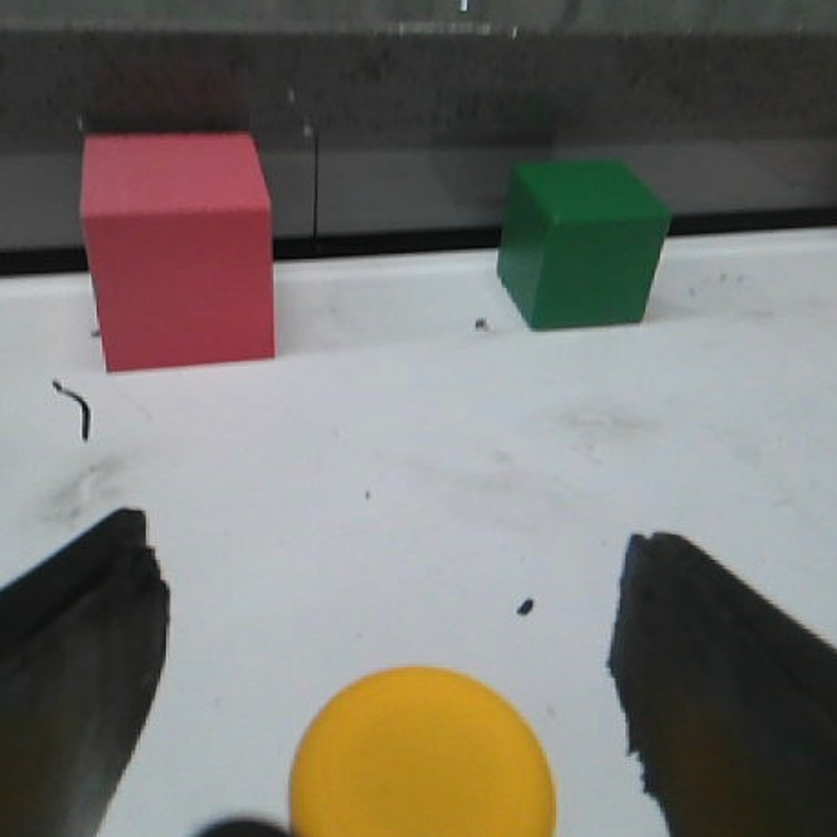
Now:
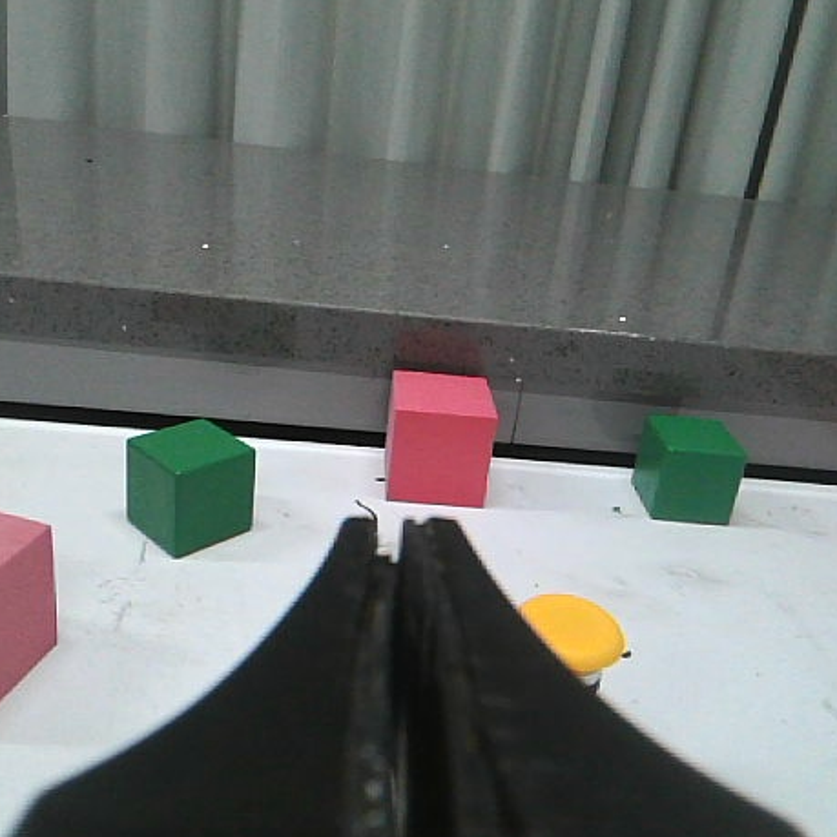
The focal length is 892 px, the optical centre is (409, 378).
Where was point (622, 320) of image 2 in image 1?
[464, 4]
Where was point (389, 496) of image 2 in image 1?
[110, 366]
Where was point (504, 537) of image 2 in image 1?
[310, 408]
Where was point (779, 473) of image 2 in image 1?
[697, 224]
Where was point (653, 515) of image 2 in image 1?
[535, 324]
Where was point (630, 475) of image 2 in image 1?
[494, 261]
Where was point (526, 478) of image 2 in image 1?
[340, 293]
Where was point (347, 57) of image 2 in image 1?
out of view
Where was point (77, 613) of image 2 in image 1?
out of view
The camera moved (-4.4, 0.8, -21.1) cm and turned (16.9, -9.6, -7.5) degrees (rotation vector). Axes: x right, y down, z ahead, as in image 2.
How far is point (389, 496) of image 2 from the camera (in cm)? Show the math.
Same point in image 1: (110, 366)
Lens distortion: small
Corrected for the turn = (110, 366) rotated by (-16.9, 9.6, 7.5) degrees = (249, 601)
Shift in x = 249 - 389 = -140 px
Pixels from centre = 249 - 409 = -160 px
Depth = (focal length * move right - pixels from centre * move ahead) / shift = (892 * (-4.4) - (-160) * (-21.1)) / (-140) = (-3924.8 - 3376) / (-140) = -7300.8 / (-140) = 52.1 cm
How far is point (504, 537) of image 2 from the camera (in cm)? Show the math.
Same point in image 1: (310, 408)
Lens distortion: small
Corrected for the turn = (310, 408) rotated by (-16.9, 9.6, 7.5) degrees = (438, 677)
Shift in y = 677 - 537 = 140 px
Pixels from centre = 677 - 378 = 299 px
Depth = (focal length * move down - pixels from centre * move ahead) / shift = (892 * 0.8 - 299 * (-21.1)) / 140 = (713.6 - (-6308.9)) / 140 = 7022.5 / 140 = 50.2 cm
